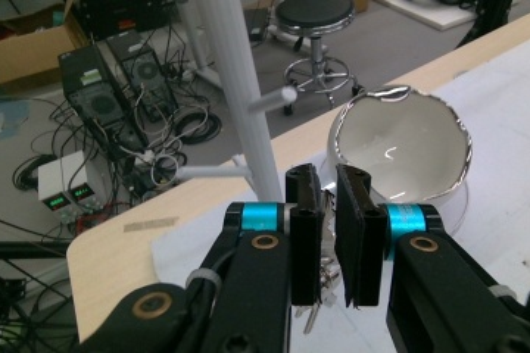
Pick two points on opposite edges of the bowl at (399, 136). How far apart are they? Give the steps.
Actual span ~ 13.0 cm
Opposite edges: (329, 140), (470, 148)
Span in pixels = sqrt((470 - 329)**2 + (148 - 140)**2) = 141 px
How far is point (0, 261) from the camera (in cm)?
105.5
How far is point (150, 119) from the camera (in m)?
1.608
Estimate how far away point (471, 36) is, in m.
1.351
